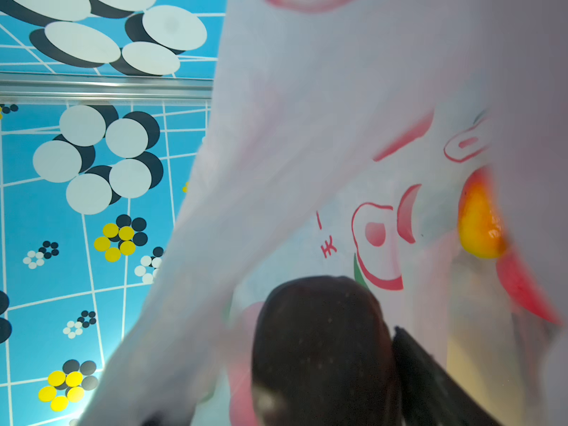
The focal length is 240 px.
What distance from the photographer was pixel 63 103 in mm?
488

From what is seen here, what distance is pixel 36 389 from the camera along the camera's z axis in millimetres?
487

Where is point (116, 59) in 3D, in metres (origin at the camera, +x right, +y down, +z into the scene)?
(-0.297, -0.257, 0.432)

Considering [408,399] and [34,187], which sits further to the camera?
[34,187]

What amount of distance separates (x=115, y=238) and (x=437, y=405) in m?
0.595

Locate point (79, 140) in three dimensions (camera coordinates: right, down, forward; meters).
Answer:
(-0.411, -0.138, 0.497)

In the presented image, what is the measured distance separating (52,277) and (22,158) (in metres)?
0.221

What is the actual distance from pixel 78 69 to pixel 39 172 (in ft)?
0.662

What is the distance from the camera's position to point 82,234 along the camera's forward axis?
1.639 ft

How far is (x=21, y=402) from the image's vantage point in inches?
19.00

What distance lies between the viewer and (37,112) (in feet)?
1.578

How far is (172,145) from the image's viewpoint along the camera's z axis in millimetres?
533

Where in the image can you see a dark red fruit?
[319,343]

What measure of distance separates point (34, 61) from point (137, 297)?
43.9 centimetres

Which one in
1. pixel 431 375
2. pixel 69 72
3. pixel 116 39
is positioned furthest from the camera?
pixel 69 72

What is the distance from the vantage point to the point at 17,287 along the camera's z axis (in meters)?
0.478

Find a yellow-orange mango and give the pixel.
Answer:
[479, 224]

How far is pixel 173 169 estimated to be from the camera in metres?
0.535

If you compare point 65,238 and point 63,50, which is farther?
point 65,238
